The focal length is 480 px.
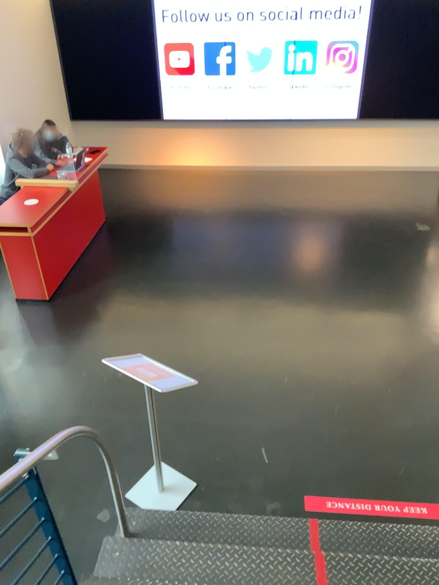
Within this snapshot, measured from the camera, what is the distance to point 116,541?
2.63 metres

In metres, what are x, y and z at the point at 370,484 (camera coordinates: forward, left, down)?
(3.12, -0.98, 1.28)

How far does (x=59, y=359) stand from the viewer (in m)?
4.25

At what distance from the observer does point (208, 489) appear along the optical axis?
311cm

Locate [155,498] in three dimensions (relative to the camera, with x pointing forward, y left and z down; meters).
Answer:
(2.96, 0.39, 1.30)

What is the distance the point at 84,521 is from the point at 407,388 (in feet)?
8.42

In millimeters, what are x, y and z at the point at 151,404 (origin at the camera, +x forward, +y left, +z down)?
(2848, 398, 697)

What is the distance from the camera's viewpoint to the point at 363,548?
2547mm

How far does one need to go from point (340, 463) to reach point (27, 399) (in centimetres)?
241

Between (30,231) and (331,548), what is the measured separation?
3.76m

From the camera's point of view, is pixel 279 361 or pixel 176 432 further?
pixel 279 361

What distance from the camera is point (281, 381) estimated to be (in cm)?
397

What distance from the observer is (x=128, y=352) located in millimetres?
4266

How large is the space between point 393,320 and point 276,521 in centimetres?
249

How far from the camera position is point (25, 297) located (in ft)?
16.4

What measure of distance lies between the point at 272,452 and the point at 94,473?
47.9 inches

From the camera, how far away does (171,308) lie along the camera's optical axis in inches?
195

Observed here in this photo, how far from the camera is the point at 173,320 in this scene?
4.74 meters

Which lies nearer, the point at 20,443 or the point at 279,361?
the point at 20,443

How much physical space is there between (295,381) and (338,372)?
1.28 feet
